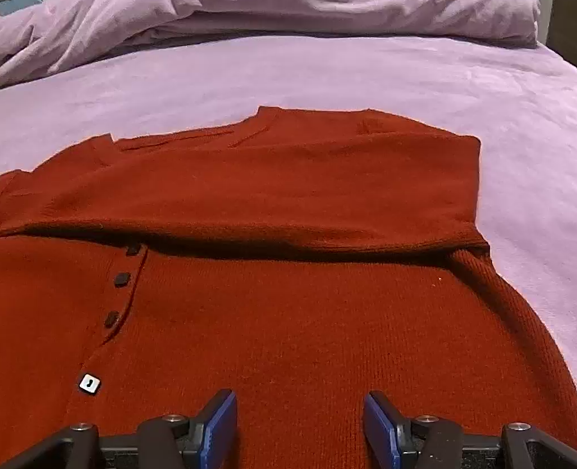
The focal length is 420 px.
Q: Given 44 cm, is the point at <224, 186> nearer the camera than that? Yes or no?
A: yes
